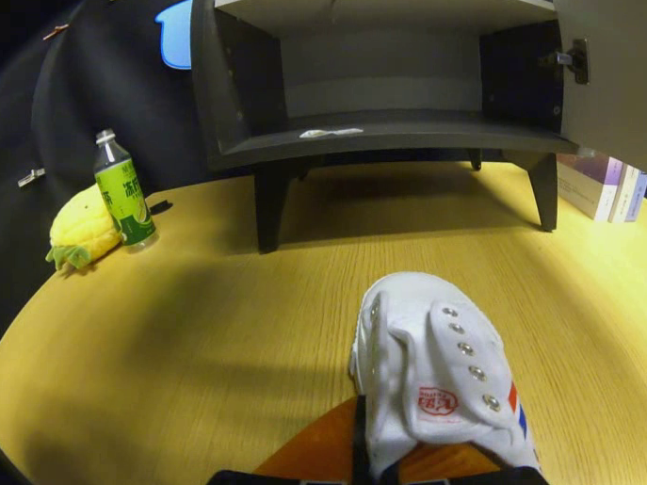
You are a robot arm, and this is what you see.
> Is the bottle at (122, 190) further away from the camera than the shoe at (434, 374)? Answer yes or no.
yes
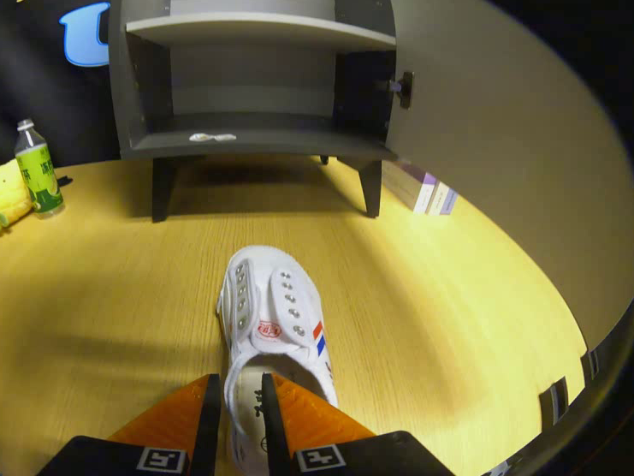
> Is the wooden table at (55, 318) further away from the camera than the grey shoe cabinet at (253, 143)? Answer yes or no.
no
